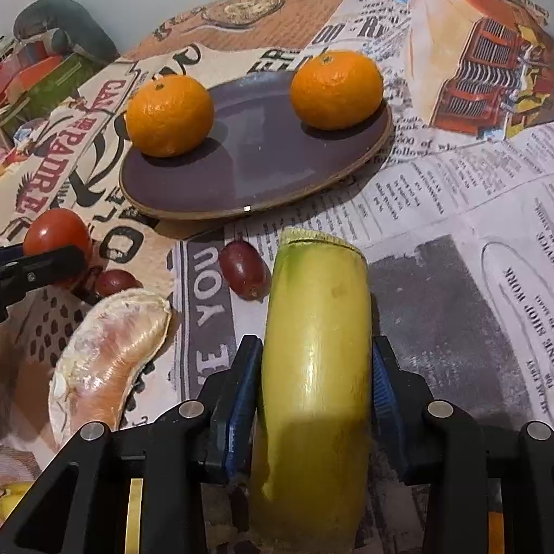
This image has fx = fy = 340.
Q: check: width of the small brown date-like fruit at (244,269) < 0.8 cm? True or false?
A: False
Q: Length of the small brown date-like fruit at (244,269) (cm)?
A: Approximately 3 cm.
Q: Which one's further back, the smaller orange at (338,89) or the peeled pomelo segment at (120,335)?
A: Looks like the smaller orange.
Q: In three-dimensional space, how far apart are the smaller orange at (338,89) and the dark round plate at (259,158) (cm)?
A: My estimate is 7 cm.
